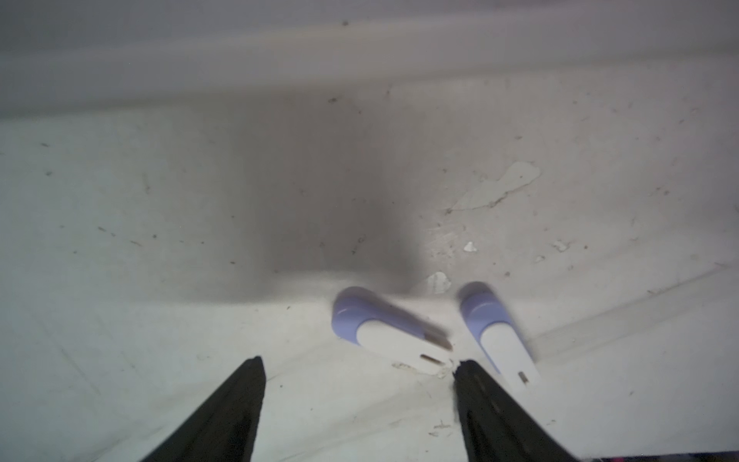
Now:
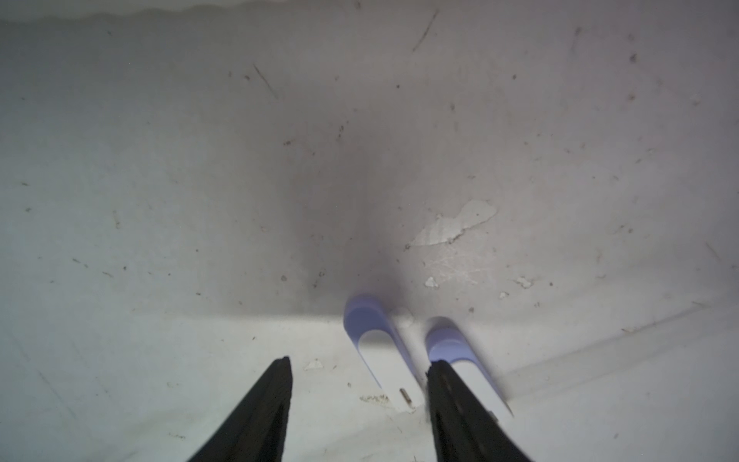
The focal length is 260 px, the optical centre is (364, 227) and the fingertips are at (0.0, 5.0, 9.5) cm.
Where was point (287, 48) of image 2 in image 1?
out of view
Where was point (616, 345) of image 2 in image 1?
[640, 307]
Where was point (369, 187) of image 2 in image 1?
[415, 149]
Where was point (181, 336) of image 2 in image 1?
[212, 308]
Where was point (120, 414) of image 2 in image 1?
[147, 389]
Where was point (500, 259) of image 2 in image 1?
[539, 222]
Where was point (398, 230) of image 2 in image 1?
[441, 193]
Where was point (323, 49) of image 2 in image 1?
out of view
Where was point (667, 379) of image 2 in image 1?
[684, 337]
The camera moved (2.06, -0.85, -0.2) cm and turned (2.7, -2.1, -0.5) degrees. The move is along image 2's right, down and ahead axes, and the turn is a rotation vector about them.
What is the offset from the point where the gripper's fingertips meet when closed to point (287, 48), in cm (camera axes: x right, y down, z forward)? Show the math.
Same point in image 1: out of view, so can't triangulate
Depth ≈ 8.4 cm
Right of the camera ≈ -2.5 cm
Down from the camera ≈ -5.5 cm
From the fingertips = (right, down, depth) - fingertips = (-2.5, -5.5, 8.4) - (0.0, 5.0, 9.5) = (-2.5, -10.5, -1.1) cm
Is that point where the fingertips would close? no
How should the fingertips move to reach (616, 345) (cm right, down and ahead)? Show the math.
Same point in image 1: (640, 307)
Lens distortion: small
Without the rotation = (640, 307) rotated by (-2.7, 2.1, 0.5) degrees = (665, 327)
Parallax in x = 665 - 616 = 49 px
Pixels from centre = 665 - 364 = 301 px
Depth = (focal length * move right - pixels from centre * move ahead) / parallax = (260 * 2.06 - 301 * (-0.2)) / 49 = (535.6 - (-60.2)) / 49 = 595.8 / 49 = 12.2 cm
Right of the camera ≈ 11.9 cm
Down from the camera ≈ 5.2 cm
From the fingertips = (right, down, depth) - fingertips = (11.9, 5.2, 12.2) - (0.0, 5.0, 9.5) = (11.9, 0.2, 2.7) cm
Is that point where the fingertips would close? no
